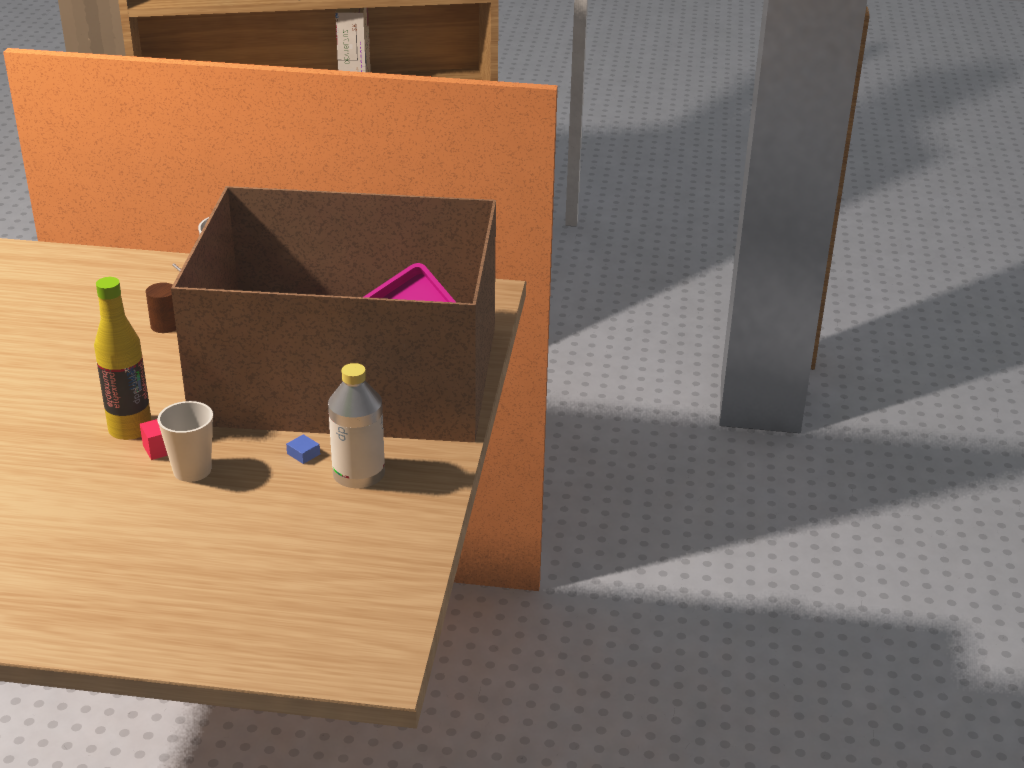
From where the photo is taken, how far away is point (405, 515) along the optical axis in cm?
190.8

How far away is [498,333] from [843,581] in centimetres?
129.3

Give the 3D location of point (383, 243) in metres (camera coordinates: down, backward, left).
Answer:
(-0.210, -2.218, 0.192)

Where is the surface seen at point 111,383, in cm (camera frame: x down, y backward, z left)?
(-0.1, -198.3, 53.4)

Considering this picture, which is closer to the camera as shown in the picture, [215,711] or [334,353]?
[334,353]

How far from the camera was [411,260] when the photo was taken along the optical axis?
2.230 meters

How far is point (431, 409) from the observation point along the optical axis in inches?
79.38

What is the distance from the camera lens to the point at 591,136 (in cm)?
509.3

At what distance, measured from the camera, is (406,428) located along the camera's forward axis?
203.7 cm

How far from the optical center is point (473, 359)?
6.449 feet

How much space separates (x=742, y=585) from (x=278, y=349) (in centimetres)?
153.5

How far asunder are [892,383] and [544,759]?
158.3 cm

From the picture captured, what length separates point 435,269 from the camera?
223.6cm

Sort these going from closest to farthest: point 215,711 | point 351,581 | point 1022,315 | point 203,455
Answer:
point 351,581 → point 203,455 → point 215,711 → point 1022,315

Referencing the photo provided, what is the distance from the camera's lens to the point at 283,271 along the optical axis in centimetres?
225.9

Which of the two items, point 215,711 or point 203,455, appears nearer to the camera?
point 203,455

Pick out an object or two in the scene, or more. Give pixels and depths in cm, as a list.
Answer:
- block (303, 449): 199.2 cm
- bottle (120, 365): 196.8 cm

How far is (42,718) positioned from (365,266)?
4.014 feet
